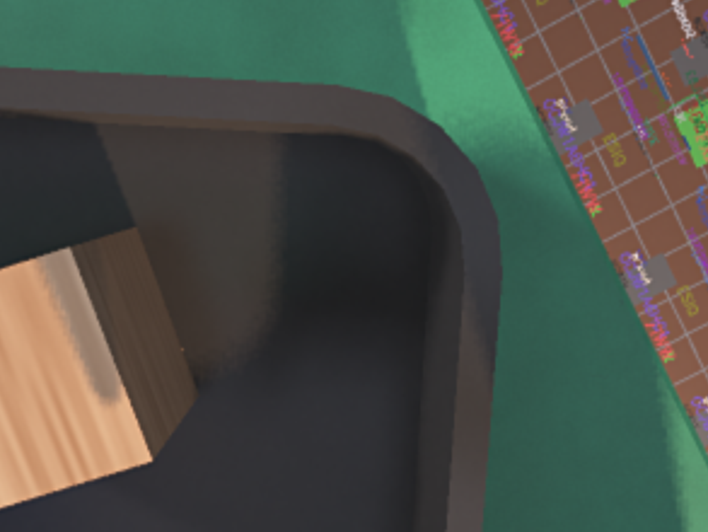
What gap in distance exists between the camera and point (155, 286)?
204mm

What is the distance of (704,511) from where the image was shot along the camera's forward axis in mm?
214

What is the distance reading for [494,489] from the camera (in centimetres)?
21.5

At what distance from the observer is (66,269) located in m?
0.16

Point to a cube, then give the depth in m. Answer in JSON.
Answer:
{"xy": [32, 376], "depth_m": 0.163}
